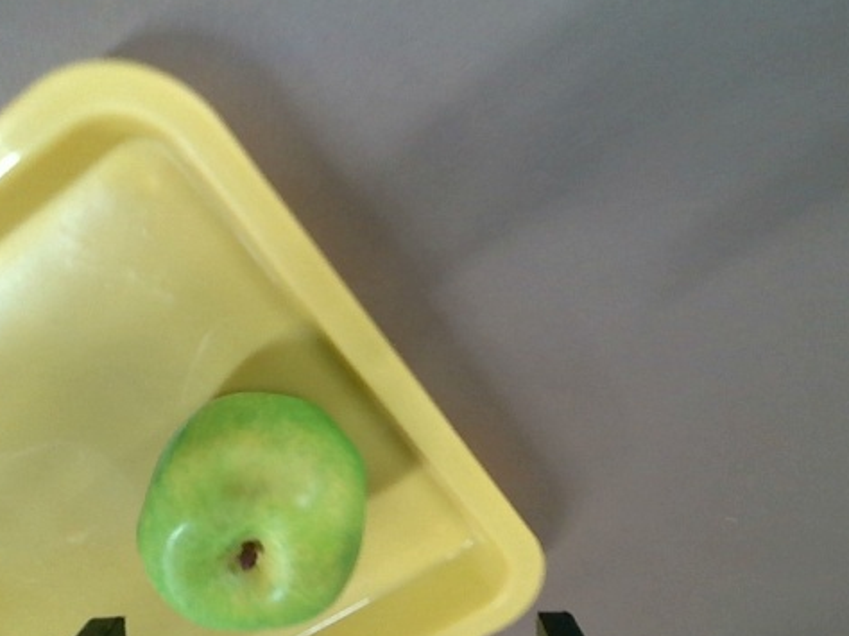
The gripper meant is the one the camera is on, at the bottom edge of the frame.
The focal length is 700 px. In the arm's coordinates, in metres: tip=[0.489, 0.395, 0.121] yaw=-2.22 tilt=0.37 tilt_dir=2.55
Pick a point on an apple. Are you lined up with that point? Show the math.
Apple: pixel (253, 511)
Spot straight below the gripper: (338, 454)
Offset right in the image ≈ -0.025 m
Offset up in the image ≈ -0.008 m
Image right, in the arm's axes = (cos(yaw), sin(yaw)) = (cos(-2.22), sin(-2.22)) = (-0.605, -0.797)
Image up, in the arm's axes = (-sin(yaw), cos(yaw)) = (0.797, -0.605)
Move = offset right × image right + offset up × image up = -0.025 × (-0.605, -0.797) + (-0.008) × (0.797, -0.605) = (0.009, 0.025) m
Target = tip + move = (0.489, 0.395) + (0.009, 0.025) = (0.498, 0.420) m
Length of the move = √(0.009² + 0.025²) = 0.027 m
Lined up (within 0.02 m)? 0.027 ≥ 0.02, so no
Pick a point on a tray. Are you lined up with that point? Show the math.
Tray: pixel (17, 355)
Spot straight below the gripper: (338, 454)
Offset right in the image ≈ -0.119 m
Offset up in the image ≈ 0.018 m
Image right, in the arm's axes = (cos(yaw), sin(yaw)) = (cos(-2.22), sin(-2.22)) = (-0.605, -0.797)
Image up, in the arm's axes = (-sin(yaw), cos(yaw)) = (0.797, -0.605)
Move = offset right × image right + offset up × image up = -0.119 × (-0.605, -0.797) + 0.018 × (0.797, -0.605) = (0.086, 0.084) m
Target = tip + move = (0.489, 0.395) + (0.086, 0.084) = (0.575, 0.479) m
Length of the move = √(0.086² + 0.084²) = 0.120 m
Lined up (within 0.02 m)? 0.120 ≥ 0.02, so no
